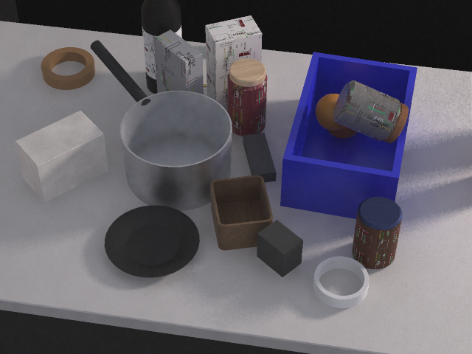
Report the depth value at the box located at (228, 51). (Unit: m) Roughly is fine.
The box located at (228, 51) sits 1.9 m from the camera.
Report the depth value at the can located at (377, 232). (Unit: m) Roughly is fine.
The can located at (377, 232) sits 1.6 m from the camera.
Report the depth value at pixel (169, 327). (Unit: m) Roughly is fine.
Pixel (169, 327) sits 1.6 m from the camera.
Report the depth value at pixel (348, 169). (Unit: m) Roughly is fine.
Pixel (348, 169) sits 1.7 m from the camera.
Report the depth value at the block located at (259, 156). (Unit: m) Roughly is fine.
The block located at (259, 156) sits 1.9 m from the camera.
Report the depth value at pixel (189, 275). (Unit: m) Roughly is fine.
Pixel (189, 275) sits 1.7 m from the camera.
